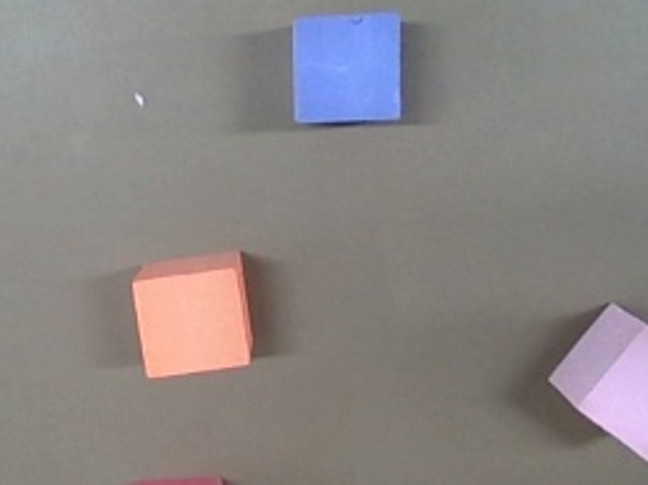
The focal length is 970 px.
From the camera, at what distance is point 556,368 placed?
2.125 ft

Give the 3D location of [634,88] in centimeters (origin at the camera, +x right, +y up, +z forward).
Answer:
(18.9, 9.5, 62.1)

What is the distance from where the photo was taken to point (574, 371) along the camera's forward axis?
62.6 cm

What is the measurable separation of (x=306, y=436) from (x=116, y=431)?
127 millimetres

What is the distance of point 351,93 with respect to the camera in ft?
1.82

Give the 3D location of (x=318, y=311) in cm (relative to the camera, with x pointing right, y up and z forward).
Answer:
(-0.5, -4.4, 63.4)

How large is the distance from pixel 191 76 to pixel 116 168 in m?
0.08

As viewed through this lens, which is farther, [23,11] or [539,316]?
[539,316]

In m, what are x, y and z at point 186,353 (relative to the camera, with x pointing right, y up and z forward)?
(-0.083, -0.066, 0.574)

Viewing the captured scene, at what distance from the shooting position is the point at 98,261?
62.1 cm

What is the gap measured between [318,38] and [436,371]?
0.23 meters

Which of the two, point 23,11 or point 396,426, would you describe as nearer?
point 23,11

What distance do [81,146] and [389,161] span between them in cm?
19.6

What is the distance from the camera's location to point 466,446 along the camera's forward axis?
2.145 feet

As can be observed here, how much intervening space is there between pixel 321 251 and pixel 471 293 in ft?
0.33

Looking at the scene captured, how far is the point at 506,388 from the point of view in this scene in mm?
649

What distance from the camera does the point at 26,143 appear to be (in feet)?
1.99

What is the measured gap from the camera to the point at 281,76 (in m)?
0.61

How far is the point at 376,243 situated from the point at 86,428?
229 millimetres

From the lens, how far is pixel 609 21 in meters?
0.61
